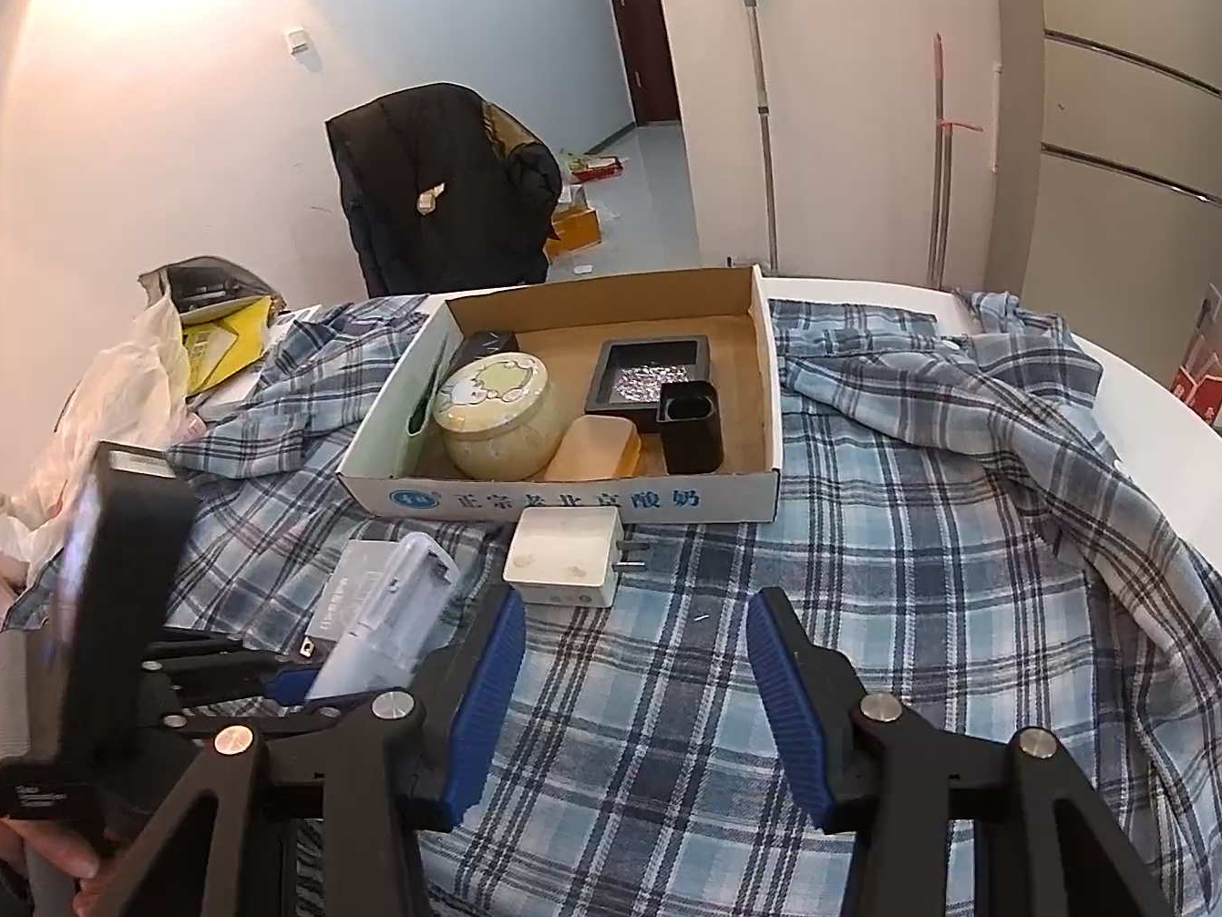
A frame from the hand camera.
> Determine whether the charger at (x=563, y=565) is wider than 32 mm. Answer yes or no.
Yes.
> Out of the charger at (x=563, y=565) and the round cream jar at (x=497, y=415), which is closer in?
The nearer one is the charger.
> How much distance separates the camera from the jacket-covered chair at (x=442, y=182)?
Roughly 1328 mm.
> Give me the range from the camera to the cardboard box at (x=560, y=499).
Roughly 267 mm.
